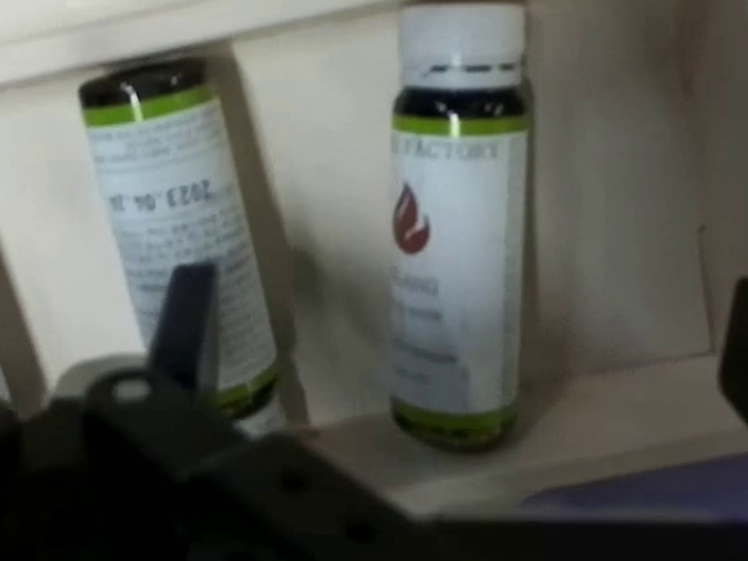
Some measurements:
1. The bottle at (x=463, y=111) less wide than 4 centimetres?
Yes.
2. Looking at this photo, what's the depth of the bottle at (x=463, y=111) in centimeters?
16.3 centimetres.
